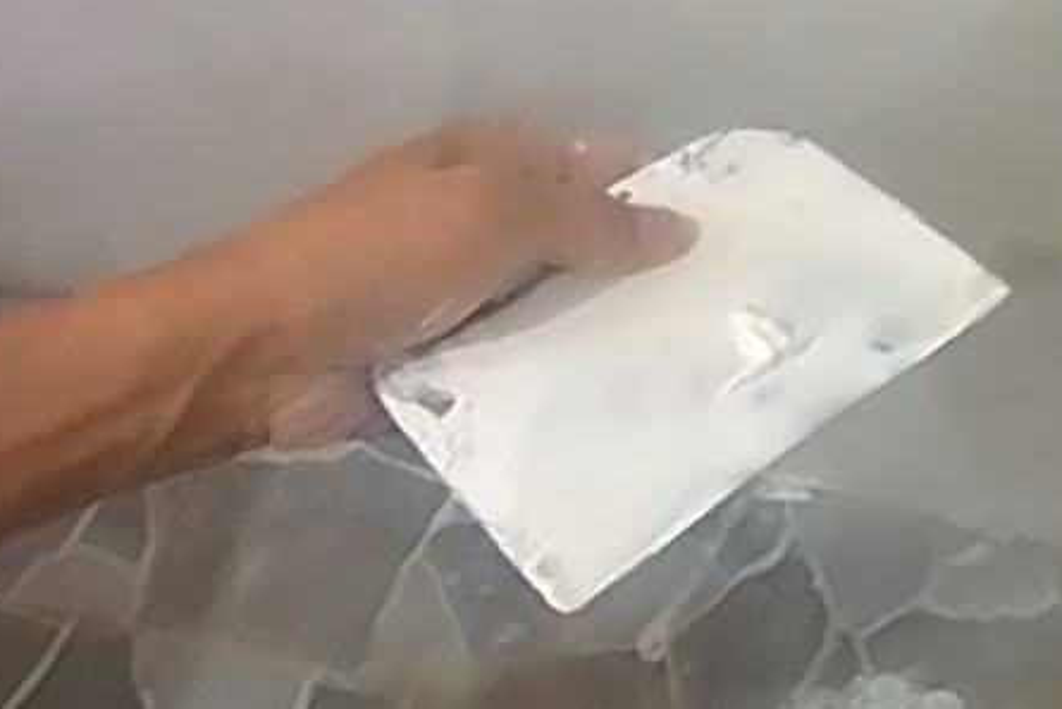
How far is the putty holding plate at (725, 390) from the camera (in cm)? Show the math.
Edge pixels: (459, 503), (886, 192)
Real size ≈ 13.5 cm
Size in pixels = √((886 − 459)² + (503 − 192)²) = 528 px
Focal length ≈ 1350 px
Depth = focal length × real size ÷ size in pixels = 1350 × 13.5 ÷ 528 = 34.5 cm
